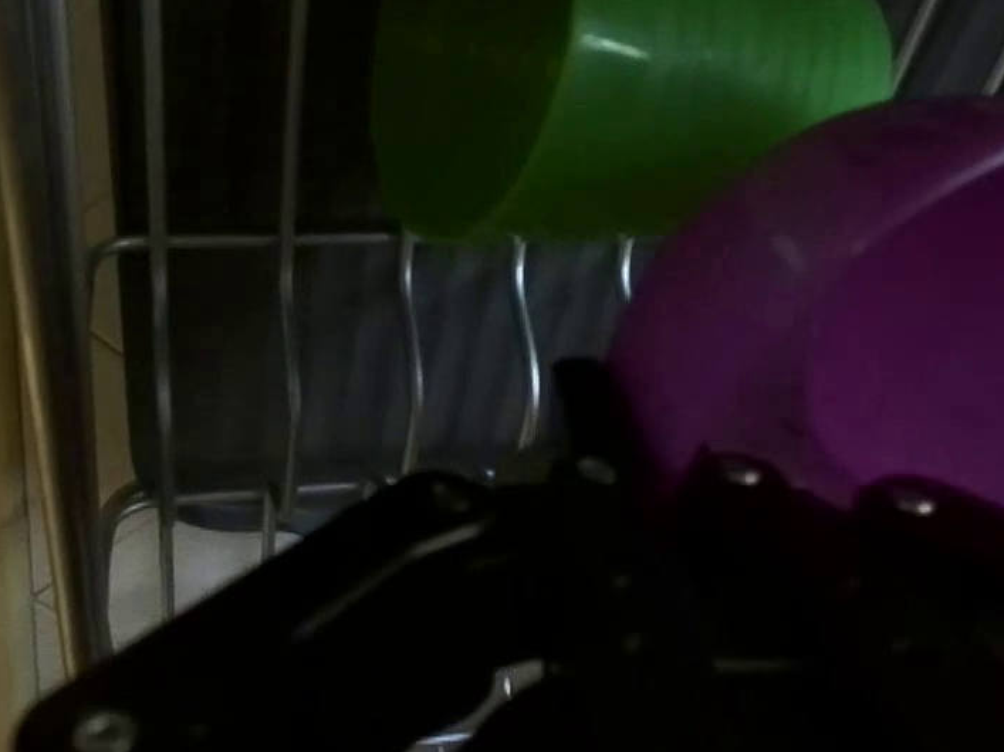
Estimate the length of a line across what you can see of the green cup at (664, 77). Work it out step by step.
Real size: about 10.0 cm
Edges: (373, 65), (895, 87)
Apparent size = sqrt((895 - 373)^2 + (87 - 65)^2) = 522 px
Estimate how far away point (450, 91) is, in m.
0.186
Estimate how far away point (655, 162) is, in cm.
17.8
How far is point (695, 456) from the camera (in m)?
0.135
